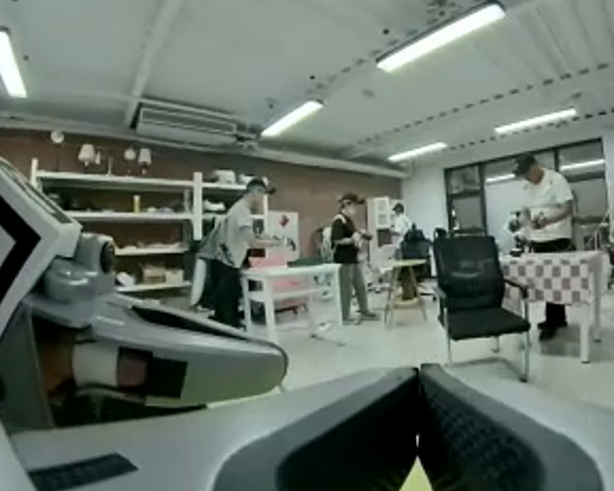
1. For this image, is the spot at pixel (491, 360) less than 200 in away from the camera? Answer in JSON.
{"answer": true}
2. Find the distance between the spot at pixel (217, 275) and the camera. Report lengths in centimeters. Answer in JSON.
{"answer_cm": 310.4}
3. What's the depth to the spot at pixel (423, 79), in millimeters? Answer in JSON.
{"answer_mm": 3308}
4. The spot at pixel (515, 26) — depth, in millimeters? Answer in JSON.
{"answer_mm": 2091}
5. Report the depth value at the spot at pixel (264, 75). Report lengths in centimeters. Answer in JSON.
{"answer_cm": 343.1}
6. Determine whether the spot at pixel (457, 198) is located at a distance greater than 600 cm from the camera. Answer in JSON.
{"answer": false}
